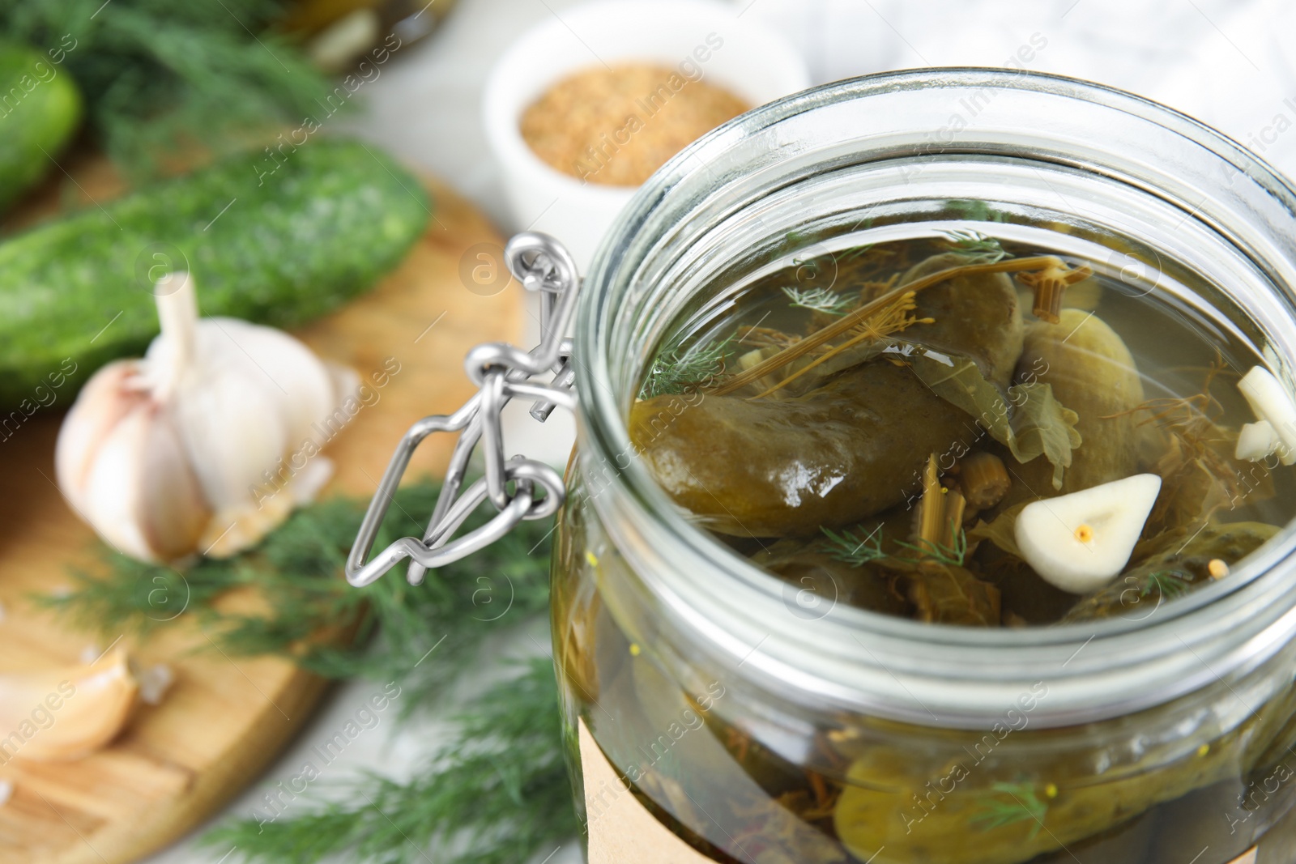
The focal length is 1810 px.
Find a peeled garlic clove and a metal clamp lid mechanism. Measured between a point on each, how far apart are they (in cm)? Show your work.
Peeled garlic clove: at (1086, 531), depth ≈ 24.0 cm
Metal clamp lid mechanism: at (486, 429), depth ≈ 24.4 cm
Offset in the image plane ≈ 8.1 cm
Depth offset = 24.4 - 24.0 = 0.4 cm
Straight-line distance = √(offset in the image plane² + depth offset²) = √(8.1² + 0.4²) = 8.1 cm
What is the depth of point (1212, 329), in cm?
26.7
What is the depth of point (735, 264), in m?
0.27
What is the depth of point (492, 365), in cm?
25.0
